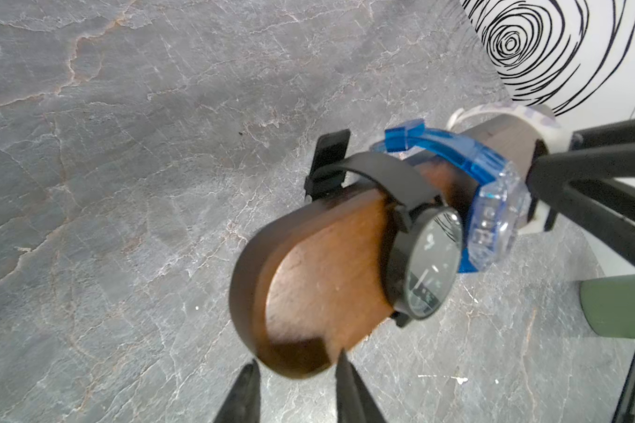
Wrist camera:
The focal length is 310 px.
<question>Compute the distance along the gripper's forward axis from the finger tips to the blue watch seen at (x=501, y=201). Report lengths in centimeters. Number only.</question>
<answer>4.9</answer>
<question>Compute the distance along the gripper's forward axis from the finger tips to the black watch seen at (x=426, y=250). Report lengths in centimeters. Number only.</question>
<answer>2.6</answer>
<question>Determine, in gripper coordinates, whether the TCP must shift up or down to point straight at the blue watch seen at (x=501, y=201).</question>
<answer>up</answer>
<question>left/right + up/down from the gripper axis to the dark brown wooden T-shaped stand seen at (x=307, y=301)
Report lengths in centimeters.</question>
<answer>right 0.3, then up 2.1</answer>
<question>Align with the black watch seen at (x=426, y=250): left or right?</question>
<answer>right</answer>
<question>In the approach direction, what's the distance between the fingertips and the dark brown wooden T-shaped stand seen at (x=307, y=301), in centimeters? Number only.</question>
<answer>0.7</answer>
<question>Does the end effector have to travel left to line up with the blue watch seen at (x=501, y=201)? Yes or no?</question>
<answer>no</answer>
